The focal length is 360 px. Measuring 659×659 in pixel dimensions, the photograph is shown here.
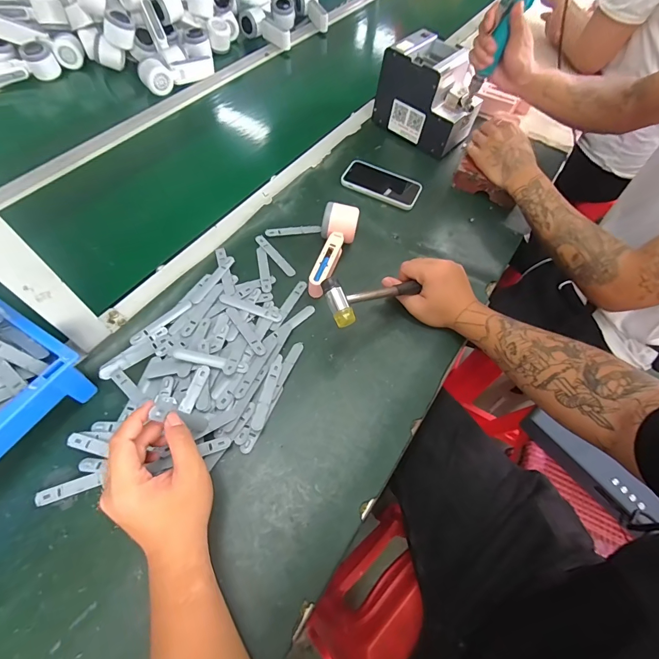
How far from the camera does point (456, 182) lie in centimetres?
71.0

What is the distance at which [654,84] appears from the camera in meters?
0.634

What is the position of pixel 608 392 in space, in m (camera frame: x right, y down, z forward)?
(0.284, 0.064, 0.372)

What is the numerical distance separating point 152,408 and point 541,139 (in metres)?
0.963

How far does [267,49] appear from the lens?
94.1cm

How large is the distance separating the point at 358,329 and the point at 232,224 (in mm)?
284

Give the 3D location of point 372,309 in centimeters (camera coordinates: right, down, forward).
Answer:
(6.4, -2.9, 54.9)

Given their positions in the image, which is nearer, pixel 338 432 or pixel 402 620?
pixel 338 432

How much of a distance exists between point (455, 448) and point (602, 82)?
702mm

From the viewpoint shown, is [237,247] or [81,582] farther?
[237,247]

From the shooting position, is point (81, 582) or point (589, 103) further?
point (589, 103)

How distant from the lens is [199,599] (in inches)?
12.48

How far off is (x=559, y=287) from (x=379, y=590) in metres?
0.683

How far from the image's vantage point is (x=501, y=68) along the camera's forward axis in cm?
63.9

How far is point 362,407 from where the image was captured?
478 millimetres

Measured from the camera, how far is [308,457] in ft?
1.445

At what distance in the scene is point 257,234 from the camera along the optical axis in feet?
1.987

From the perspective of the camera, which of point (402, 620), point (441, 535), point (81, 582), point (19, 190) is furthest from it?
point (19, 190)

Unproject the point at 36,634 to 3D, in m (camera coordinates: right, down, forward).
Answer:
(-0.280, 0.292, 0.348)

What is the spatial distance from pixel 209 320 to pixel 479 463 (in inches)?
17.56

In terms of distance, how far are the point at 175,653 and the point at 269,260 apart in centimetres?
47.2

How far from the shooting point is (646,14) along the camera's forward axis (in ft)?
2.680

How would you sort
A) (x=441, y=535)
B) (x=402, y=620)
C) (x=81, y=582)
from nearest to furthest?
(x=81, y=582), (x=441, y=535), (x=402, y=620)
